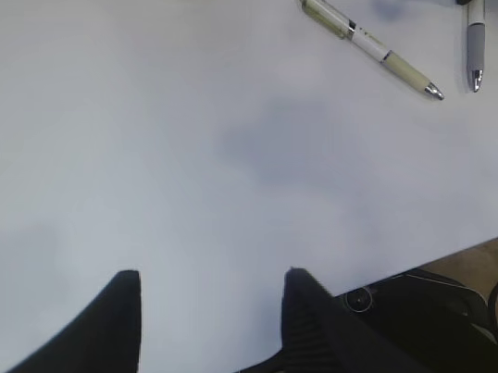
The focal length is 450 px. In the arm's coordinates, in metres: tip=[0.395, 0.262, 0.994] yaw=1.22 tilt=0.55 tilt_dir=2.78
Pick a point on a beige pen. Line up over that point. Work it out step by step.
Beige pen: pixel (316, 6)
Spot straight below the gripper: (204, 279)
Offset right in the picture ≈ 0.085 m
Offset up in the picture ≈ 0.212 m
Picture right, in the arm's axes = (cos(yaw), sin(yaw)) = (cos(1.22), sin(1.22)) = (0.344, 0.939)
Picture up, in the arm's axes = (-sin(yaw), cos(yaw)) = (-0.939, 0.344)
Move = offset right × picture right + offset up × picture up = 0.085 × (0.344, 0.939) + 0.212 × (-0.939, 0.344) = (-0.170, 0.153) m
Target = tip + move = (0.395, 0.262) + (-0.170, 0.153) = (0.225, 0.415) m
Distance to move = √((-0.170)² + 0.153²) = 0.229 m
Lined up before moving (within 0.02 m)? 0.229 ≥ 0.02, so no
